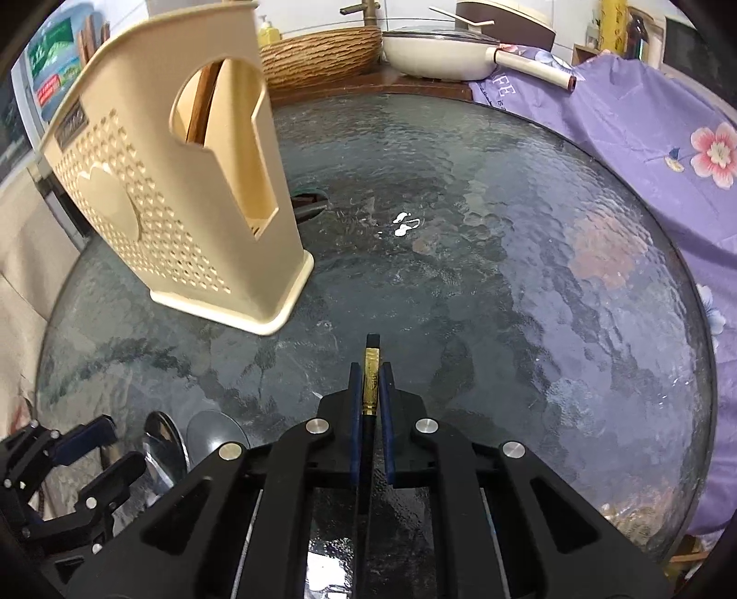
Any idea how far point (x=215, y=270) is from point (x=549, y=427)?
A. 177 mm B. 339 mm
A
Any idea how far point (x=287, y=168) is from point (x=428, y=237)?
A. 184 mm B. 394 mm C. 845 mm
A
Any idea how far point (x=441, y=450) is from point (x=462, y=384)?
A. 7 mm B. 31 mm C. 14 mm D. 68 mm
D
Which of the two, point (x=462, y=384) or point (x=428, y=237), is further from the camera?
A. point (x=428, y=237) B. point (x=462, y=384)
A
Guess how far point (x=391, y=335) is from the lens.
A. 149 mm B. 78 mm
A
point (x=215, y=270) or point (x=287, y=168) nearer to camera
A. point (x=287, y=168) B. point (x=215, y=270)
B
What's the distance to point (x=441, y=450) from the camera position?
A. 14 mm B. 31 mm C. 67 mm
C
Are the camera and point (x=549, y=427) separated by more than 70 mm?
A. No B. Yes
B
